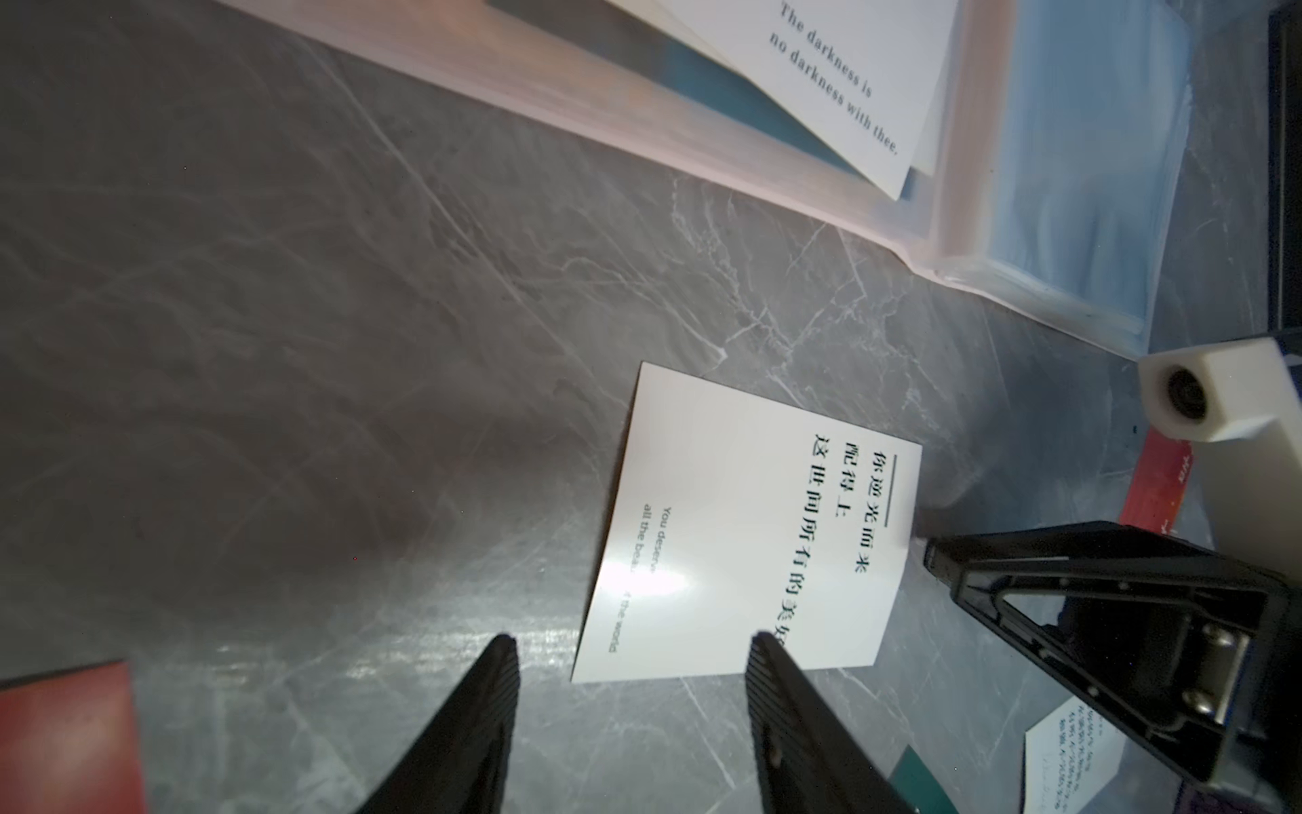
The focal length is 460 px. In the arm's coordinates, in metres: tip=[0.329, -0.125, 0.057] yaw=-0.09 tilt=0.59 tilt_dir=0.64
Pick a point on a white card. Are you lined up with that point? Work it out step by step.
White card: pixel (761, 518)
Spot straight below the gripper: (571, 572)
Error right in the picture ≈ 0.071 m
Error up in the picture ≈ 0.004 m
Picture right, in the arm's axes = (cos(yaw), sin(yaw)) = (cos(-0.09), sin(-0.09)) = (0.996, -0.090)
Picture up, in the arm's axes = (-sin(yaw), cos(yaw)) = (0.090, 0.996)
Move = error right · picture right + error up · picture up = 0.071 · (0.996, -0.090) + 0.004 · (0.090, 0.996) = (0.071, -0.002) m
Goal = tip + move = (0.329, -0.125) + (0.071, -0.002) = (0.400, -0.127) m
Distance to move = √(0.071² + (-0.002)²) = 0.071 m
Lined up (within 0.02 m)? 0.071 ≥ 0.02, so no
